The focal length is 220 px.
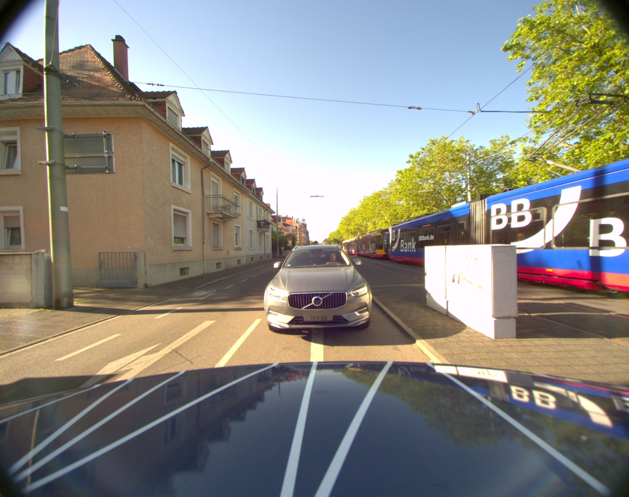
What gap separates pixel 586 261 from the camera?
5611 millimetres

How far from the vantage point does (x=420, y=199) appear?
31518mm

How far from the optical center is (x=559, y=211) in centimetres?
624

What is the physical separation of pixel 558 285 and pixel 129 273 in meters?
14.7

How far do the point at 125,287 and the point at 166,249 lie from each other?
2.38m

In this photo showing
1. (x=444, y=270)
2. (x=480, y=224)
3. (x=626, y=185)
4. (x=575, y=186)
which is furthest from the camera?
(x=480, y=224)

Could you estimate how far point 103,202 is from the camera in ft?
30.2

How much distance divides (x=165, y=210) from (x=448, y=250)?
1401 centimetres

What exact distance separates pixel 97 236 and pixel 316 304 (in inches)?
432

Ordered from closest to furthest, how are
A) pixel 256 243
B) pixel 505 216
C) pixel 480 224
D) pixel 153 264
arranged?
pixel 505 216, pixel 480 224, pixel 153 264, pixel 256 243

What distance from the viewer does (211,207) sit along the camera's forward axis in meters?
14.9

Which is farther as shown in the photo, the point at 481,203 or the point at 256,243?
the point at 256,243

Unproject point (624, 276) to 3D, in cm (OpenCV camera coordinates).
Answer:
(693, 56, 497)

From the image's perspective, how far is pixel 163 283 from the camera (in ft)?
33.8

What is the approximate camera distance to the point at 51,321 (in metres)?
5.41

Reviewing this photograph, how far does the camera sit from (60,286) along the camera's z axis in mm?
5852

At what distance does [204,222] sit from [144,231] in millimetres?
5065

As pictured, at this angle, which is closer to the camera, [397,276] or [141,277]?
[141,277]

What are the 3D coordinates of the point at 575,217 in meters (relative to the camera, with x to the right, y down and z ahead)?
(6.86, -0.89, 5.84)

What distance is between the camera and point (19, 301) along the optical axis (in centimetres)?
579

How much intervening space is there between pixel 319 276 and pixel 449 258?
2.51 meters

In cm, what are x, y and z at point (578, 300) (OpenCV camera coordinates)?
(692, 130, 581)

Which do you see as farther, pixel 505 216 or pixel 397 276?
pixel 397 276
